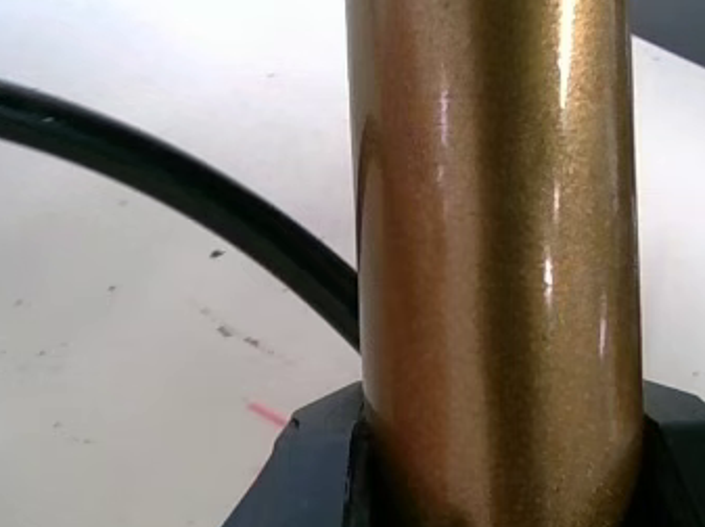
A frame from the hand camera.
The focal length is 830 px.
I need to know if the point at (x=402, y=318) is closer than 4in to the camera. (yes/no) yes
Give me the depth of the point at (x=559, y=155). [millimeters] 68mm
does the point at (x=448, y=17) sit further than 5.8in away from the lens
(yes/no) no
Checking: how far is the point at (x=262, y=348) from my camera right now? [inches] 8.9in
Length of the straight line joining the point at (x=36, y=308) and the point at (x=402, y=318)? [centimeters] 16.7cm
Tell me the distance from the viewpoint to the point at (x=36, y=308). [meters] 0.215m
